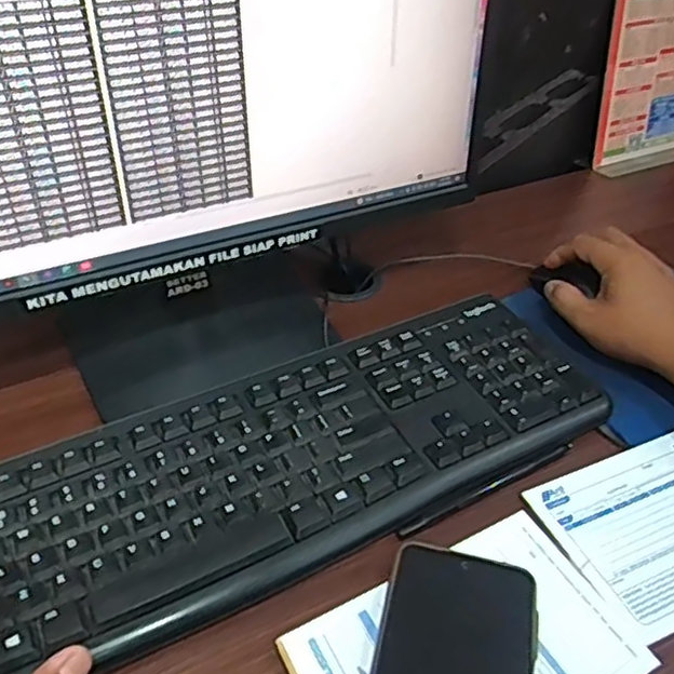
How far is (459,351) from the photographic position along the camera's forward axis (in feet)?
1.723

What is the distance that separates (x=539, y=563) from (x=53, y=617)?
26.4 centimetres

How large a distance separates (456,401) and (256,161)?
219 mm

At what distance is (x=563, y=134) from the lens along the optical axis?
798 millimetres

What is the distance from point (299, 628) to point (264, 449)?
114 mm

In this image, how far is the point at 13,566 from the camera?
39.1 centimetres

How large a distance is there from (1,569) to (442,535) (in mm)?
247

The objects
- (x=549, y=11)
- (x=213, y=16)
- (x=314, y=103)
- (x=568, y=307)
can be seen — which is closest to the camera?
(x=213, y=16)

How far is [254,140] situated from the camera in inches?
18.91

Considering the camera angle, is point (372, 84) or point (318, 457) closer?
point (318, 457)

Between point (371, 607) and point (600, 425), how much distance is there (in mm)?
216

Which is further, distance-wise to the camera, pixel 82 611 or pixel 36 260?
pixel 36 260

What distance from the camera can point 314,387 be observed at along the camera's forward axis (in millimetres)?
497

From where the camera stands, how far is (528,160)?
2.625ft

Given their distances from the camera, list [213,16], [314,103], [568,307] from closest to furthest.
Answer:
[213,16], [314,103], [568,307]

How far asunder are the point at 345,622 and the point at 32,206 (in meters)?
0.308

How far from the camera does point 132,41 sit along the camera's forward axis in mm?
408

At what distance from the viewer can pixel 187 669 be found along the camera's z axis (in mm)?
369

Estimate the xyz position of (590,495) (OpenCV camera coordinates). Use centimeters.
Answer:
(16.2, 10.1, 45.1)

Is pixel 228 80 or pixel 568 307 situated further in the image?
pixel 568 307

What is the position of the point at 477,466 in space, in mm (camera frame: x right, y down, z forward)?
(90, 82, 452)

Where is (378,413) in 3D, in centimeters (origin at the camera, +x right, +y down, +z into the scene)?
(2.8, 5.1, 47.8)

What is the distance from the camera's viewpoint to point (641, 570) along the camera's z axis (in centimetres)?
41.0
